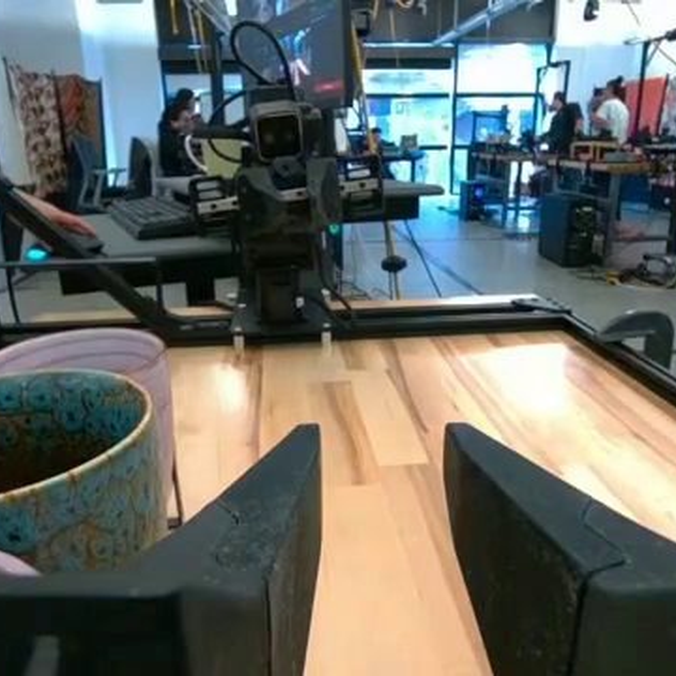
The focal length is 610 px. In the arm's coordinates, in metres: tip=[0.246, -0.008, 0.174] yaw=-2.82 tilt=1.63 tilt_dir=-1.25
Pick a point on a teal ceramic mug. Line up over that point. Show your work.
Teal ceramic mug: at (8, 462)
Spot straight below the gripper: below the picture
Offset right in the picture: about -0.142 m
Offset up in the picture: about 0.123 m
Picture right, in the arm's axes = (cos(yaw), sin(yaw)) = (cos(-2.82), sin(-2.82)) = (-0.949, -0.316)
Picture up, in the arm's axes = (-sin(yaw), cos(yaw)) = (0.316, -0.949)
Move = offset right * picture right + offset up * picture up = -0.142 * (-0.949, -0.316) + 0.123 * (0.316, -0.949) = (0.174, -0.072) m
Target = tip + move = (0.246, -0.008) + (0.174, -0.072) = (0.420, -0.080) m
Length of the move = sqrt(0.174^2 + (-0.072)^2) = 0.188 m
Lined up already (within 0.02 m)? 0.188 >= 0.02, so no
